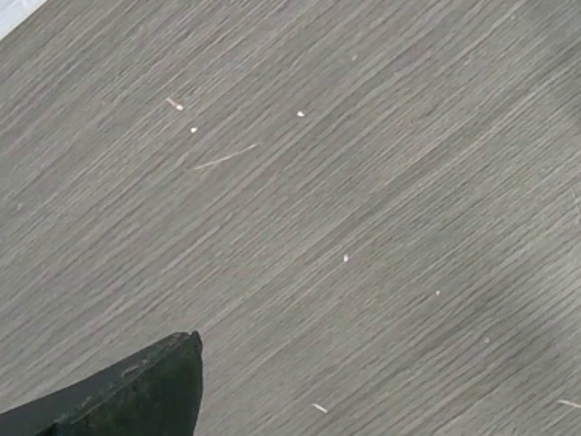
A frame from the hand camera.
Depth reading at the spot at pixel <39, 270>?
I'd say 0.360 m.
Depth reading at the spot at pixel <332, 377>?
I'd say 0.295 m.
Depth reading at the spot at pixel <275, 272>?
I'd say 0.312 m.
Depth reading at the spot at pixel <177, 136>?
I'd say 0.341 m.
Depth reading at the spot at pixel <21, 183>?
I'd say 0.371 m.
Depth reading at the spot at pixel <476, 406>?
I'd say 0.270 m.
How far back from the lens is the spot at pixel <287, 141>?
That's 0.319 m.
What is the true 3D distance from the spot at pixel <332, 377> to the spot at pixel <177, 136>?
Somewhere around 0.142 m.
